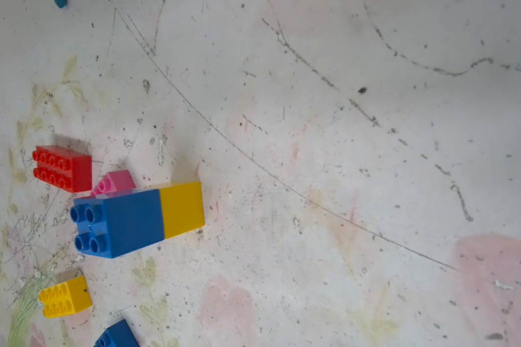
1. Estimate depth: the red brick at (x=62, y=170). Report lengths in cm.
The camera is separated from the red brick at (x=62, y=170) by 30.2 cm.
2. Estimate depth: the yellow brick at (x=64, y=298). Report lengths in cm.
The camera is separated from the yellow brick at (x=64, y=298) by 34.3 cm.
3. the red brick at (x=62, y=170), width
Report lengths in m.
From the image, the width of the red brick at (x=62, y=170) is estimated at 0.034 m.
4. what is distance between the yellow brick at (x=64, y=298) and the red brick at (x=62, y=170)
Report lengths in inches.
The segment joining the yellow brick at (x=64, y=298) and the red brick at (x=62, y=170) has a length of 5.1 in.
